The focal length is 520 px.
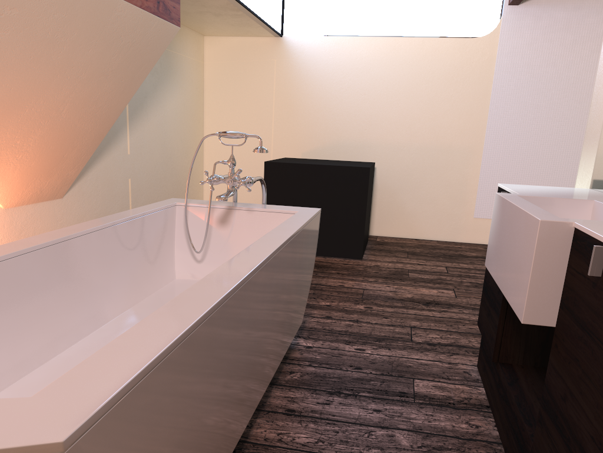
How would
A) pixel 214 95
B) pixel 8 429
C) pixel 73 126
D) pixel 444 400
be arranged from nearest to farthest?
pixel 8 429 < pixel 444 400 < pixel 73 126 < pixel 214 95

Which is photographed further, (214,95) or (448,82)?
(214,95)

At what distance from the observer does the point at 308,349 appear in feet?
8.32

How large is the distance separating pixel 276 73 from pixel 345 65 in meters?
0.70

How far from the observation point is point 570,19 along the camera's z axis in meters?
4.67

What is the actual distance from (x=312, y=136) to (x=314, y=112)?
0.24 metres

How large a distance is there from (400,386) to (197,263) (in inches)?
44.4

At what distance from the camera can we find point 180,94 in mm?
4864

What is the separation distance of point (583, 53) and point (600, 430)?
4689 millimetres

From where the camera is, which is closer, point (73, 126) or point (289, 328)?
point (289, 328)

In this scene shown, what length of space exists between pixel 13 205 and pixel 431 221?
12.4 feet

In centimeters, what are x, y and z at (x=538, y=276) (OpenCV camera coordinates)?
(58, 7, 128)

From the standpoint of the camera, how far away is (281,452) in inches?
68.5

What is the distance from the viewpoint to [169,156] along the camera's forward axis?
187 inches

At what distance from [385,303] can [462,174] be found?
2.38 metres

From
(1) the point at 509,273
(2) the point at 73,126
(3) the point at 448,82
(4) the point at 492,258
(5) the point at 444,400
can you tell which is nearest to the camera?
(1) the point at 509,273

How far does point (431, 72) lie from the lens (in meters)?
4.98

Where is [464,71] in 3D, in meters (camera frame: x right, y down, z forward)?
(1.54, -1.66, 4.92)

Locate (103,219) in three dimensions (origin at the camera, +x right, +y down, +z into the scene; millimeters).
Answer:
(-783, -109, 2061)

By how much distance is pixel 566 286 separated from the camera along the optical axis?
1.25 m

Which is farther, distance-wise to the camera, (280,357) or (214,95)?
(214,95)

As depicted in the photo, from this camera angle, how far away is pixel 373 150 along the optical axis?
5.22 meters

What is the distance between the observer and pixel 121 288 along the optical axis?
6.92 ft
